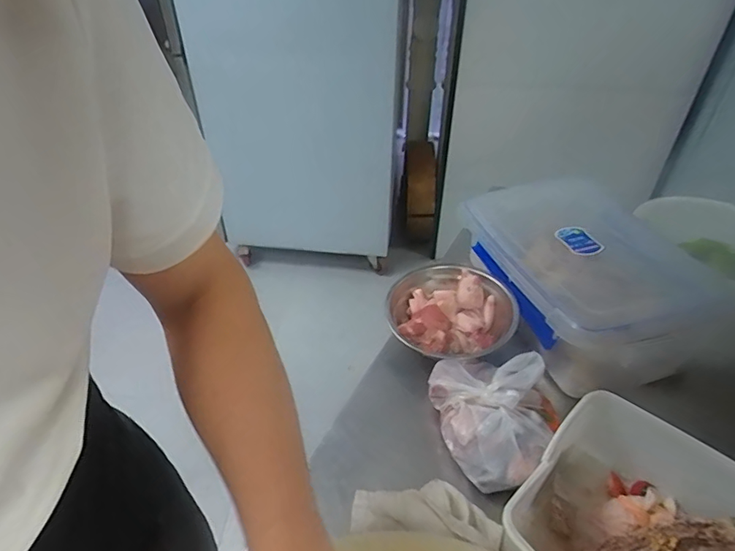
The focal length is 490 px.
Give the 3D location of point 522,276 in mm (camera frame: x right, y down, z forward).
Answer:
(212, 1, 664)

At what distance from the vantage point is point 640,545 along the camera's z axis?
19.38 inches

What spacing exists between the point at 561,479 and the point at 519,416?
9.1 centimetres

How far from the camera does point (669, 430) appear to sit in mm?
504

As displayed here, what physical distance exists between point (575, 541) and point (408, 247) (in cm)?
152.8

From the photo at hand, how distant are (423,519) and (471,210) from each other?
0.464 m

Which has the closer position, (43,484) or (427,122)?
(43,484)

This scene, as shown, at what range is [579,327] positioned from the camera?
1.881ft

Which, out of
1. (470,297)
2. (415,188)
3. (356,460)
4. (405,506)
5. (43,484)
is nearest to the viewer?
(43,484)

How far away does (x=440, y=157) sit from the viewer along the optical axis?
1816 mm

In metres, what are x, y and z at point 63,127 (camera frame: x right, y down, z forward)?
(-0.134, -0.065, 0.215)

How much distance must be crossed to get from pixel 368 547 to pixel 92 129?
0.391 m

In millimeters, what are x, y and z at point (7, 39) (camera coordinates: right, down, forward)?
(-142, -93, 192)

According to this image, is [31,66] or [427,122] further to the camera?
[427,122]

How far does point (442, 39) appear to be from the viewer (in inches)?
72.29

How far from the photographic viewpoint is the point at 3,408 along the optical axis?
0.229 m

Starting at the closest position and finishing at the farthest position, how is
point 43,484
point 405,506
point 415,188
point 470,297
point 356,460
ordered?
point 43,484 → point 405,506 → point 356,460 → point 470,297 → point 415,188

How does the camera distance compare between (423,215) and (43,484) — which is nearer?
(43,484)

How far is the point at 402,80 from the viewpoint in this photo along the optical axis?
6.209 ft

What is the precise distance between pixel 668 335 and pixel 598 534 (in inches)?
9.67

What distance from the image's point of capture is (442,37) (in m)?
1.839

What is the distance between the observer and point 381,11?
130.2cm

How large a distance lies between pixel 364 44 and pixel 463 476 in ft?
3.911
